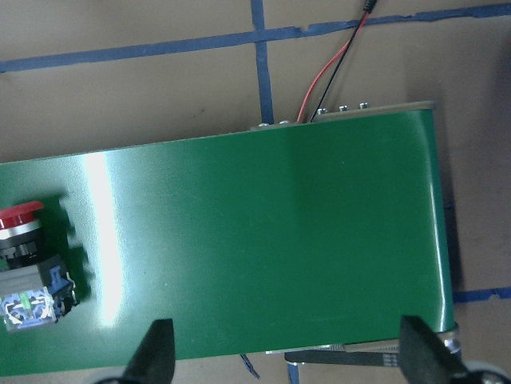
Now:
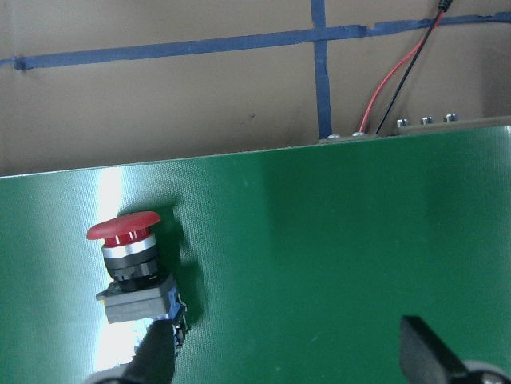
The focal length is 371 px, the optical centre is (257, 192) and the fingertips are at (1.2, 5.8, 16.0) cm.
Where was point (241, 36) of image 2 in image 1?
[190, 39]
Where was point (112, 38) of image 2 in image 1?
[74, 43]
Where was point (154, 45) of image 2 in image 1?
[112, 48]
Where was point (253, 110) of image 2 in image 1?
[203, 104]
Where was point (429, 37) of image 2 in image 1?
[356, 36]
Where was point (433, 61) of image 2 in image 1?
[360, 57]
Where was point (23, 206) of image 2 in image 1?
out of view
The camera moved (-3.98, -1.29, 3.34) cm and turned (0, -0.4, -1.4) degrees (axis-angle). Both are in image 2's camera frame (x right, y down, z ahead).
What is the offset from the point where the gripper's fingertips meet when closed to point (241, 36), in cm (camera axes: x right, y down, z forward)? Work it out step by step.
Match in image 1: (190, 39)
Lens distortion: small
With the camera's turn undone = (190, 39) rotated by (0, 0.4, 1.4) degrees = (196, 38)
Shift in x = 196 - 241 = -45 px
Pixels from centre = 196 - 257 = -61 px
Depth = (focal length · move right - pixels from centre · move ahead) / shift = (371 · (-3.98) - (-61) · 3.34) / (-45) = (-1476.58 - (-203.74)) / (-45) = -1272.84 / (-45) = 28.3 cm
Right of the camera = (x - centre x) · depth / focal length = (241 - 257) · 28.3 / 371 = -1.2 cm
Down from the camera = (y - centre y) · depth / focal length = (36 - 192) · 28.3 / 371 = -11.9 cm
From the fingertips = (right, down, depth) - fingertips = (-1.2, -11.9, 28.3) - (1.2, 5.8, 16.0) = (-2.4, -17.7, 12.3) cm
Is that point where the fingertips would close? no
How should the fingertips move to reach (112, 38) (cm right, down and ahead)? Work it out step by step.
Match in image 1: (74, 43)
Lens distortion: small
With the camera's turn undone = (74, 43) rotated by (0, 0.4, 1.4) degrees = (81, 39)
Shift in x = 81 - 112 = -31 px
Pixels from centre = 81 - 257 = -176 px
Depth = (focal length · move right - pixels from centre · move ahead) / shift = (371 · (-3.98) - (-176) · 3.34) / (-31) = (-1476.58 - (-587.84)) / (-31) = -888.74 / (-31) = 28.7 cm
Right of the camera = (x - centre x) · depth / focal length = (112 - 257) · 28.7 / 371 = -11.2 cm
Down from the camera = (y - centre y) · depth / focal length = (38 - 192) · 28.7 / 371 = -11.9 cm
From the fingertips = (right, down, depth) - fingertips = (-11.2, -11.9, 28.7) - (1.2, 5.8, 16.0) = (-12.4, -17.7, 12.7) cm
Is that point where the fingertips would close? no
